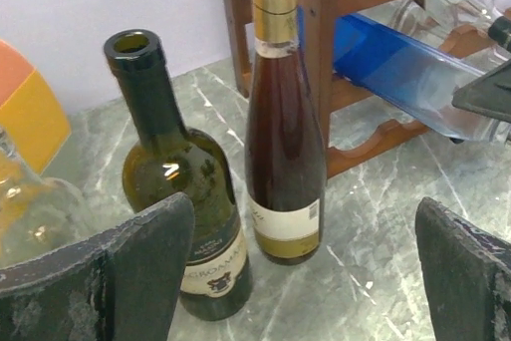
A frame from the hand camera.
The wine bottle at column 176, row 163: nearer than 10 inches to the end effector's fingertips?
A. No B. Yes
B.
